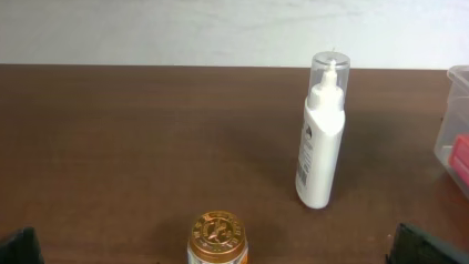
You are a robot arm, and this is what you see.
The estimated depth of the small gold-lidded jar at [216, 250] from the camera is 25 cm.
To point right at the small gold-lidded jar at [216, 250], the image-frame shift for the gripper is down.
The separation between the fingertips and the white squeeze bottle at [323, 128] measures 22 cm.
